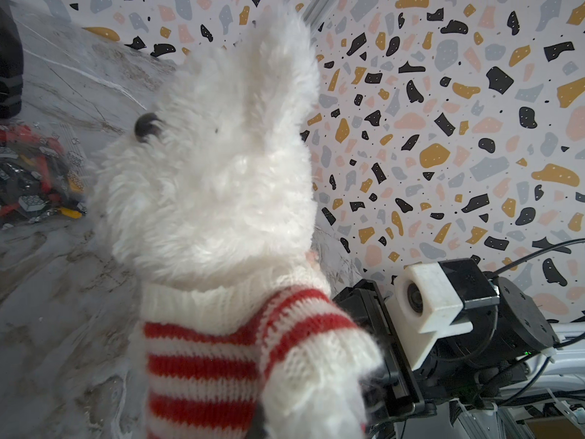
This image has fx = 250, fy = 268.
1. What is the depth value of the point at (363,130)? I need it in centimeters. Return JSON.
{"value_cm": 70.9}
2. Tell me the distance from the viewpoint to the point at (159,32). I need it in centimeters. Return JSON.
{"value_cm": 55.0}
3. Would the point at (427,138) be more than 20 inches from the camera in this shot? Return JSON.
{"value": true}
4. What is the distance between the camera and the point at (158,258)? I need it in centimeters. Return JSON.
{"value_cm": 9.9}
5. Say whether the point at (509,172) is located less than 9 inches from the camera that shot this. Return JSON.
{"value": false}
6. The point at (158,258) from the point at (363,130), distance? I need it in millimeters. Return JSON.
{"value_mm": 707}
